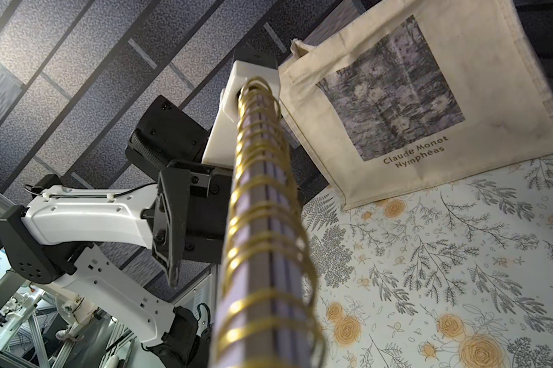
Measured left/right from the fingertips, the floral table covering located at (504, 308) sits 0.280 meters right.
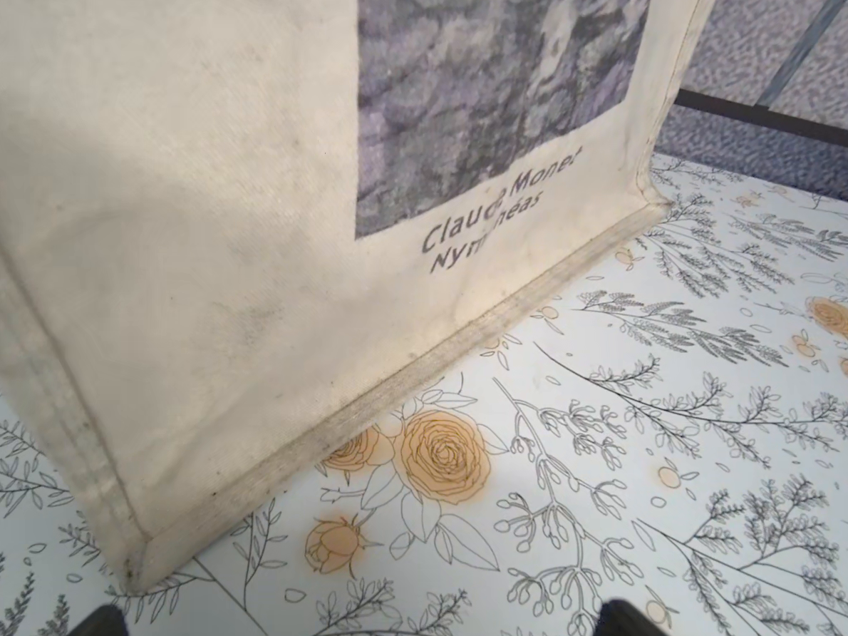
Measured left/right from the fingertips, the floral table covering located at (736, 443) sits 0.171 meters right.
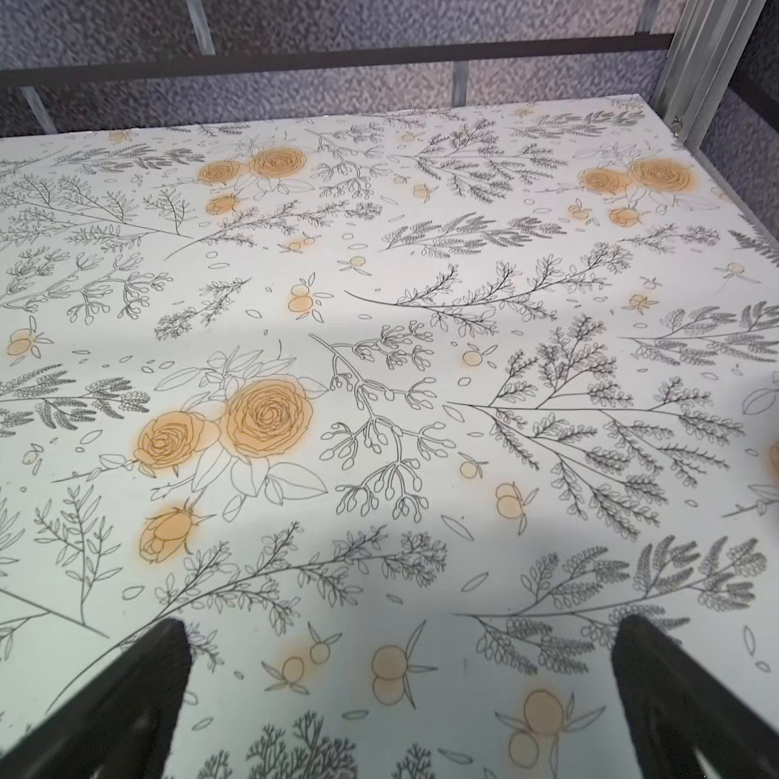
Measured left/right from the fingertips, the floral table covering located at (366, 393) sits 0.014 meters left.
